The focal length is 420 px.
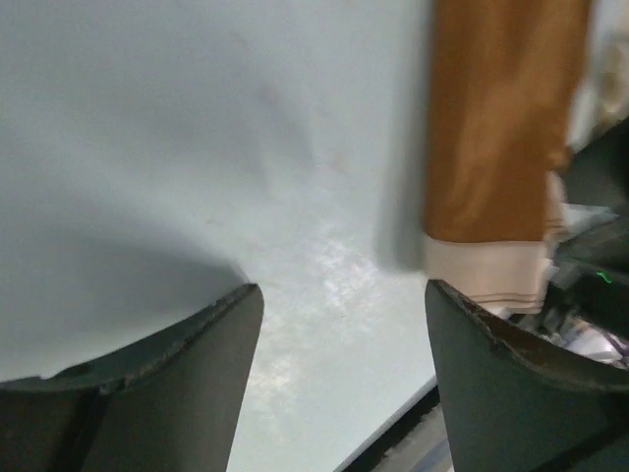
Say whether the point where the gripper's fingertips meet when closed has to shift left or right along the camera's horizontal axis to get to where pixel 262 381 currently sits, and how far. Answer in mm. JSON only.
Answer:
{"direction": "left", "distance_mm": 28}

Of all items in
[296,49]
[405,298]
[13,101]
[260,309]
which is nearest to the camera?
[13,101]

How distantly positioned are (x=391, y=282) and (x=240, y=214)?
0.099 meters

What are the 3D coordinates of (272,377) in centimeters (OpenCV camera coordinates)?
(-1.7, 6.0, 18.0)

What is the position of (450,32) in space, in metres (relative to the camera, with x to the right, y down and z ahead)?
(0.052, -0.078, 0.158)

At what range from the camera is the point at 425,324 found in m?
0.249

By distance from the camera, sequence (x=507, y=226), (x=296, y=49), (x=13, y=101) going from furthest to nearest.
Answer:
(x=507, y=226), (x=296, y=49), (x=13, y=101)

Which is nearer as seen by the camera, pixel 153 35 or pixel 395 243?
pixel 153 35

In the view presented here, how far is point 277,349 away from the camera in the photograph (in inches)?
6.92

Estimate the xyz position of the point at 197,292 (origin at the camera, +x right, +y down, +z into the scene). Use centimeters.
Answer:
(-3.8, 1.9, 14.1)

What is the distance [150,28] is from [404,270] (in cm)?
15.5

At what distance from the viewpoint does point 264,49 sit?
125 mm

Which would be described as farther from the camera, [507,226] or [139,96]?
[507,226]

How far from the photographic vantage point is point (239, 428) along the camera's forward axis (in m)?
0.179

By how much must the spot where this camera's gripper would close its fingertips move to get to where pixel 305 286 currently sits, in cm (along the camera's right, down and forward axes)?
(-1.1, 0.1, 2.3)

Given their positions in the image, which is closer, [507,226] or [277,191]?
[277,191]

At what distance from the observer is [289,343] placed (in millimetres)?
179

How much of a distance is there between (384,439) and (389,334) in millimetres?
93

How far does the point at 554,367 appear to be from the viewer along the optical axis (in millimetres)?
71

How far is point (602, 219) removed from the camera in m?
0.193

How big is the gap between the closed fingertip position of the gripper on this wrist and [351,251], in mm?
37

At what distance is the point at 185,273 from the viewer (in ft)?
0.445

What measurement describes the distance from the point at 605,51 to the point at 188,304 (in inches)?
12.00

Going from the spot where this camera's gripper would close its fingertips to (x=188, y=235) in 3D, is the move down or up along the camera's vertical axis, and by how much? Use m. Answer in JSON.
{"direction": "up", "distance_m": 0.019}

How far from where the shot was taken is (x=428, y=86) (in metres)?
0.170

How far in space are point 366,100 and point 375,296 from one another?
9.5 cm

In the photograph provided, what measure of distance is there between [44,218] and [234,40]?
0.067m
